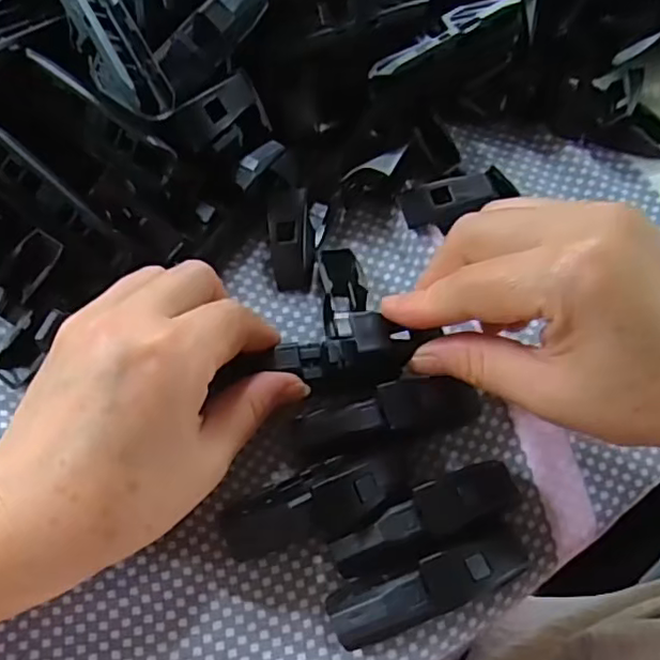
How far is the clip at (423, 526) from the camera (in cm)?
22.9
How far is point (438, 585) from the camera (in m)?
0.21
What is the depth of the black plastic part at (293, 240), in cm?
27.4
